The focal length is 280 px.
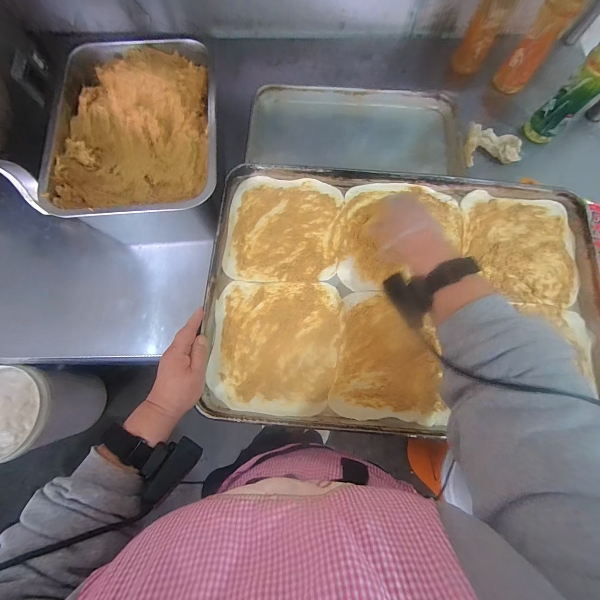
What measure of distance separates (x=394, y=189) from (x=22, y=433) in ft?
4.074

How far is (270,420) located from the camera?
37.2 cm

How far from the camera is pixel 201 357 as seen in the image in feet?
1.222

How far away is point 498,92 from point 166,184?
792 millimetres

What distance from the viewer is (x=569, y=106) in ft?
1.795

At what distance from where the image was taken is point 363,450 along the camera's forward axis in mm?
1189

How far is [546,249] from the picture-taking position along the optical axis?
17.94 inches

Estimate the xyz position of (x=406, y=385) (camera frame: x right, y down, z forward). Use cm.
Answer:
(15.5, 12.5, 40.4)

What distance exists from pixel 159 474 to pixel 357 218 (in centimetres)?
44.6

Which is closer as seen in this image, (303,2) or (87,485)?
(87,485)

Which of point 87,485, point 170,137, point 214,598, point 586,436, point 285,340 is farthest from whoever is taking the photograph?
point 170,137

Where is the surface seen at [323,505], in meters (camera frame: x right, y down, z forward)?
(0.018, 0.159, 0.214)

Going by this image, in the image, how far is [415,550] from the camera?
0.578 ft

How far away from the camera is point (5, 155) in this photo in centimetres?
42.6

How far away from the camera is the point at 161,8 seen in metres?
0.681

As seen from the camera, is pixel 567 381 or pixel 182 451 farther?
pixel 182 451

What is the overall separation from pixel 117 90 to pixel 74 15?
0.480 m

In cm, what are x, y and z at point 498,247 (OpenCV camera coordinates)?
(32.9, -8.6, 45.7)

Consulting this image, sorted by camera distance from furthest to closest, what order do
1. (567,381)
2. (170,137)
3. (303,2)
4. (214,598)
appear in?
1. (303,2)
2. (170,137)
3. (567,381)
4. (214,598)

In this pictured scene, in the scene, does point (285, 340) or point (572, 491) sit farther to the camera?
point (285, 340)

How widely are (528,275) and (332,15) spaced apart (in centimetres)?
76.5

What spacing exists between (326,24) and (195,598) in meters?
1.036

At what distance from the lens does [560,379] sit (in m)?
0.231
